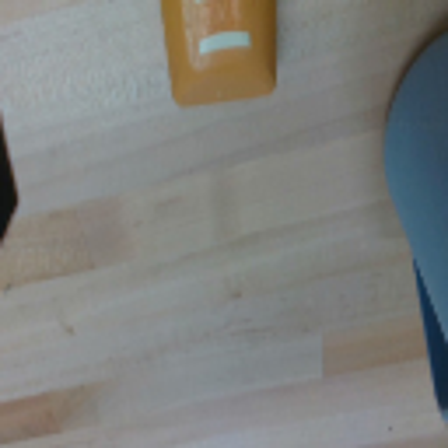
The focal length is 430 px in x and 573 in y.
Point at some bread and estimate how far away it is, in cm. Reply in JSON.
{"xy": [222, 50], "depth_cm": 16.1}
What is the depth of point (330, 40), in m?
0.193
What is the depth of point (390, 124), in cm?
20.7
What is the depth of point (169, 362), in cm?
28.5
